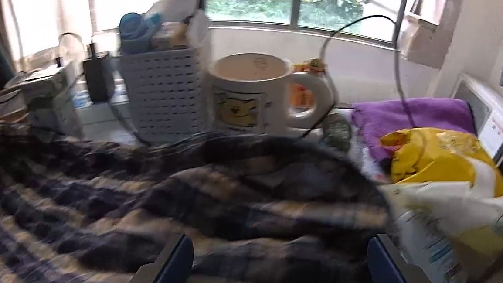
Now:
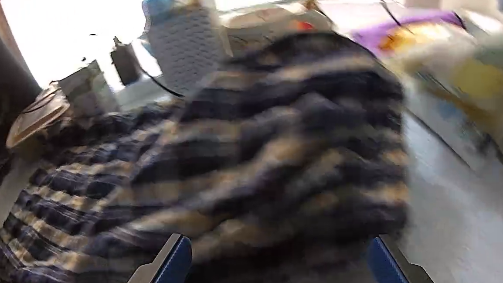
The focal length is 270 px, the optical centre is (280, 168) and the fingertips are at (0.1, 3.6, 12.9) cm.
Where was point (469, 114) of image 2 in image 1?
[459, 257]
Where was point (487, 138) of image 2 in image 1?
out of view
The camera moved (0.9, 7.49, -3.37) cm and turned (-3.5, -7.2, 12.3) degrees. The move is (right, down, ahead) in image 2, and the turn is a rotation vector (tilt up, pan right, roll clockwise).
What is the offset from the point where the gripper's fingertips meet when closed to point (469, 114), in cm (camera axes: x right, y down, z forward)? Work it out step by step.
In image 1: (459, 257)
Lens distortion: too large to triangulate
Estimated depth ≈ 18.7 cm
Right of the camera ≈ 16.3 cm
Down from the camera ≈ -4.6 cm
From the fingertips = (right, down, depth) − fingertips = (16.3, -4.6, 18.7) − (0.1, 3.6, 12.9) = (16.2, -8.2, 5.8) cm
Would the fingertips close on that exact spot? no
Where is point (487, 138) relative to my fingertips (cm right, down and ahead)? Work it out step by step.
In image 1: out of view, so can't triangulate
Estimated depth ≈ 18.2 cm
Right of the camera ≈ 17.9 cm
Down from the camera ≈ -2.6 cm
From the fingertips = (right, down, depth) − fingertips = (17.9, -2.6, 18.2) − (0.1, 3.6, 12.9) = (17.8, -6.2, 5.3) cm
Would the fingertips close on that exact spot? no
